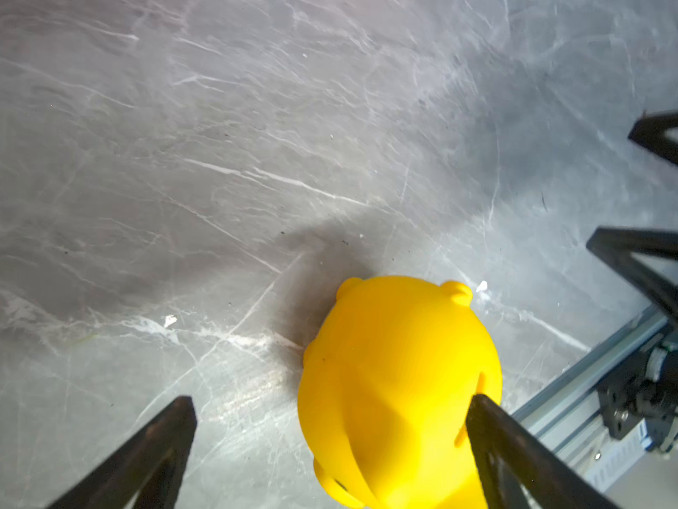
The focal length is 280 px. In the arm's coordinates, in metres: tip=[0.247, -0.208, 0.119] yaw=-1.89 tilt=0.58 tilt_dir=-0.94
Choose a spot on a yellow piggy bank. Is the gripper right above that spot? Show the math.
Yellow piggy bank: at (400, 357)
Where the gripper would land: (279, 327)
Offset right in the image ≈ 0.038 m
Offset up in the image ≈ 0.005 m, ignoring height (the point only appears below the landing spot because of the viewpoint)
Image right, in the arm's axes = (cos(yaw), sin(yaw)) = (cos(-1.89), sin(-1.89)) = (-0.314, -0.949)
Image up, in the arm's axes = (-sin(yaw), cos(yaw)) = (0.949, -0.314)
Move = offset right * image right + offset up * image up = 0.038 * (-0.314, -0.949) + 0.005 * (0.949, -0.314) = (-0.007, -0.038) m
Goal = tip + move = (0.247, -0.208) + (-0.007, -0.038) = (0.240, -0.246) m
Length of the move = sqrt((-0.007)^2 + (-0.038)^2) = 0.039 m
Lined up (within 0.02 m)? 0.039 >= 0.02, so no
